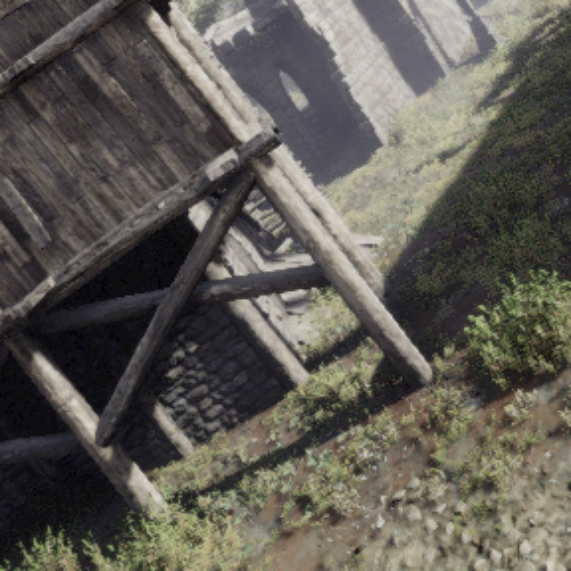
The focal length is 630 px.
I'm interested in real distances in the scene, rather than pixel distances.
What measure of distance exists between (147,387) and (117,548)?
114 inches

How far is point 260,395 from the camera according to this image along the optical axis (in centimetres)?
1282

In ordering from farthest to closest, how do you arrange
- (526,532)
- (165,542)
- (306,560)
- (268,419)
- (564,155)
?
1. (564,155)
2. (268,419)
3. (165,542)
4. (306,560)
5. (526,532)

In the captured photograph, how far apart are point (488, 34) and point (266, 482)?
68.6ft

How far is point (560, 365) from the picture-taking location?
8.46 m

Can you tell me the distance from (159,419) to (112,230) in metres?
4.64

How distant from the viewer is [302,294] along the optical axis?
15.4 metres

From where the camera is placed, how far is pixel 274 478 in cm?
1065

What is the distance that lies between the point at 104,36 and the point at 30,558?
838 centimetres

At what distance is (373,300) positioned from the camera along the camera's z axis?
9.91 metres

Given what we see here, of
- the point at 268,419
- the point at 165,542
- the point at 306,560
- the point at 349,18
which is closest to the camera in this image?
the point at 306,560

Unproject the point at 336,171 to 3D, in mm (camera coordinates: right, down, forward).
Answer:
(1809, -4306, 22858)

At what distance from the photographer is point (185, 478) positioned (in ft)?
40.4

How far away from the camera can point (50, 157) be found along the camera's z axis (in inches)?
358

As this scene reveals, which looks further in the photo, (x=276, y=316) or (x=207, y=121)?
(x=276, y=316)

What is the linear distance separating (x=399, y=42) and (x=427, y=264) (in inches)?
588

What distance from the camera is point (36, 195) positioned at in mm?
9241

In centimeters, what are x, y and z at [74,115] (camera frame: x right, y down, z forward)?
(-312, -253, 893)

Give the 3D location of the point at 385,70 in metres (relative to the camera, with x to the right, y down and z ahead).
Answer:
(3.91, -8.54, 23.91)

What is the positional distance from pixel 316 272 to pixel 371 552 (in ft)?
12.2

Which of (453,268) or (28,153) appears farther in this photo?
(453,268)

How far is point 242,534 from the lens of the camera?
33.1 feet

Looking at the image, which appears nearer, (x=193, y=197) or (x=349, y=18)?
(x=193, y=197)
